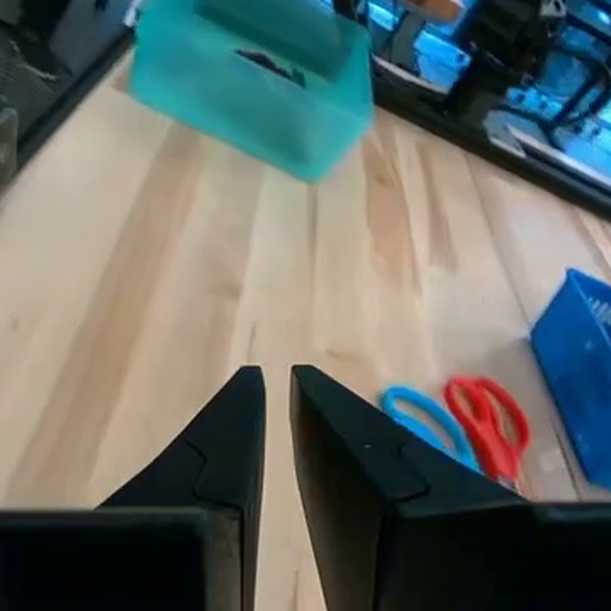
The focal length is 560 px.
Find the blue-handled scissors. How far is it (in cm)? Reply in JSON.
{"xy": [399, 392], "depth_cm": 31.1}
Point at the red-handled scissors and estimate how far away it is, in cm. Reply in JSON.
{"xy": [498, 450], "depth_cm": 30.2}
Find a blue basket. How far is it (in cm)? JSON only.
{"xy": [610, 409], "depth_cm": 32.4}
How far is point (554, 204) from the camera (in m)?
0.654
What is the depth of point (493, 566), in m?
0.046
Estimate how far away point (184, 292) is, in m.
0.303
